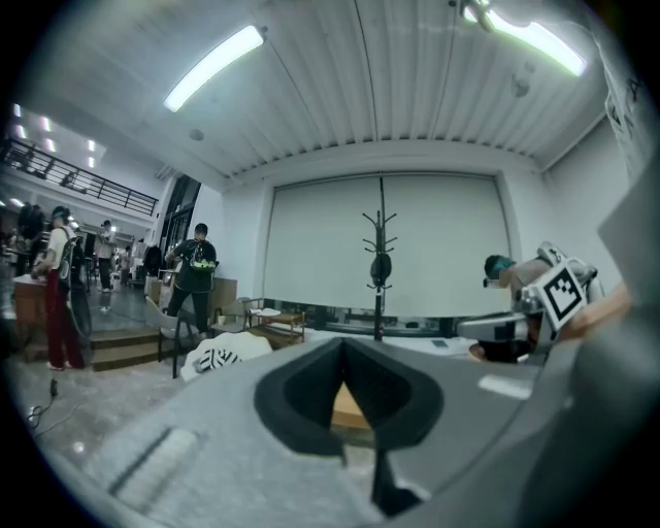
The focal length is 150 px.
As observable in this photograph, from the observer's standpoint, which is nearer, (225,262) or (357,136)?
(357,136)

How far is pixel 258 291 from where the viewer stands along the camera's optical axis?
2.13 metres

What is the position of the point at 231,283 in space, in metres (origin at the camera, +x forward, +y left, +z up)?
(2.162, 1.664, -0.357)

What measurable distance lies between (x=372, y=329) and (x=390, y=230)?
130.3 centimetres

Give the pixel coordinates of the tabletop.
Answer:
(349,409)

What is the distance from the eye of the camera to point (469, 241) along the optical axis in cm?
157.7

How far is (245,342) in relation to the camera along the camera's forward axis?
136.6 centimetres

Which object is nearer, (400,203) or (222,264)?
(400,203)

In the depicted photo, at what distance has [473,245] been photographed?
1556 millimetres

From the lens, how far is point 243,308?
1.61 m

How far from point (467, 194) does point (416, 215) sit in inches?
32.97

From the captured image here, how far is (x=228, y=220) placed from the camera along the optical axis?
94.63 inches

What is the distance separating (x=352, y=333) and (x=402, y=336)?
64.1cm

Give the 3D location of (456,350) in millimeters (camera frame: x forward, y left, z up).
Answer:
(1271, -1248, -946)

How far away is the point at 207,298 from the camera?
1.83 m

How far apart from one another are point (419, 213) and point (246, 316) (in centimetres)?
242.3

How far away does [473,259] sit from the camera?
153.6 cm

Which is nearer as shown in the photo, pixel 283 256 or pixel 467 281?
pixel 467 281
